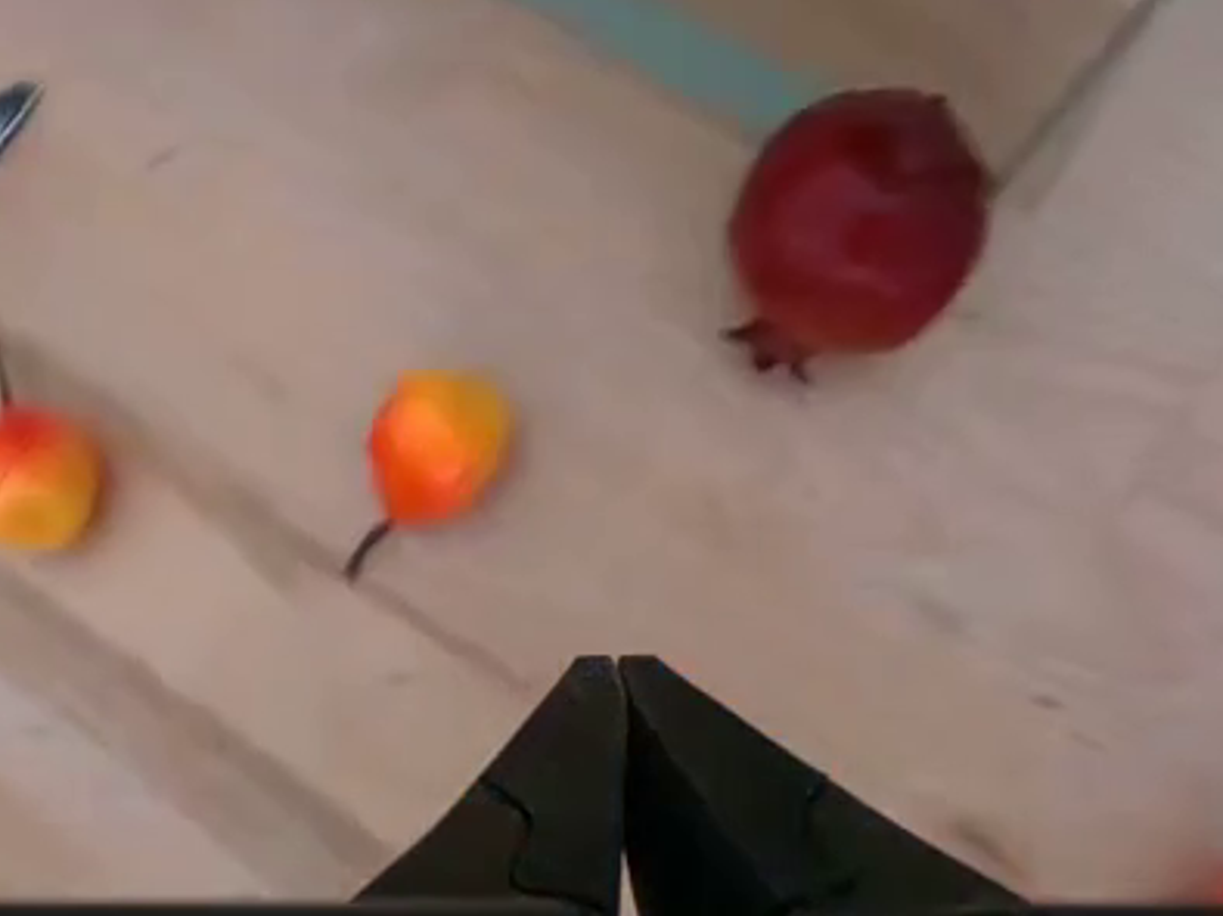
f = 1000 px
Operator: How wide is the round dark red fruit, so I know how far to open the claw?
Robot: around 4.4 cm
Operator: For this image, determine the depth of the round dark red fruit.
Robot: around 17.3 cm
